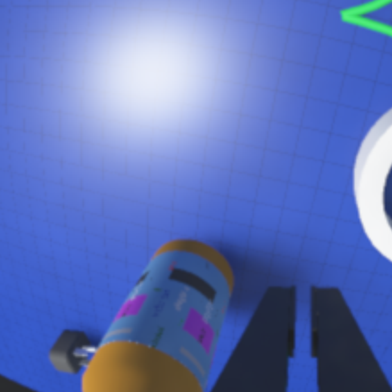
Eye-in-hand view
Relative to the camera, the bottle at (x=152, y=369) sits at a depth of 0.151 metres.
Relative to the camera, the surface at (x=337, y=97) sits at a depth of 0.182 metres.
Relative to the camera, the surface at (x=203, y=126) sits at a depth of 0.210 metres.
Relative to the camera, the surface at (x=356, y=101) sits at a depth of 0.180 metres.
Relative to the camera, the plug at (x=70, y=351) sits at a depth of 0.290 metres.
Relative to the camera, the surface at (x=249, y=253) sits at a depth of 0.235 metres.
